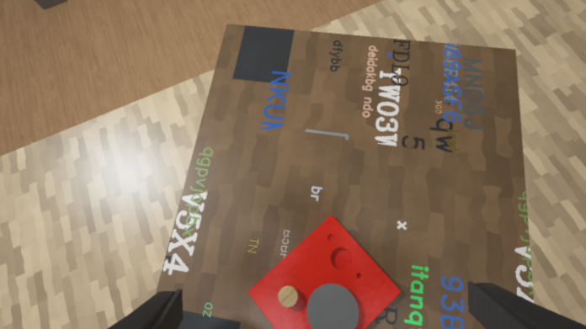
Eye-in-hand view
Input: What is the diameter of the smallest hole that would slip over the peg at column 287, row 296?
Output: roughly 19 mm
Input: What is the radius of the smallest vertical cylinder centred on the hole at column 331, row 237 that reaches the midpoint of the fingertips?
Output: roughly 45 mm
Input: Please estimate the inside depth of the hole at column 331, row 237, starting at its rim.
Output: roughly 4 mm
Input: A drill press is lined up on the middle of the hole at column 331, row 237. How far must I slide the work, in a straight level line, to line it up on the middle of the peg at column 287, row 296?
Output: roughly 70 mm
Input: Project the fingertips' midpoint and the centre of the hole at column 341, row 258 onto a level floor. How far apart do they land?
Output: roughly 33 mm
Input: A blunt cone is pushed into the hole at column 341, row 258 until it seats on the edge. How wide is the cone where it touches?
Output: roughly 21 mm
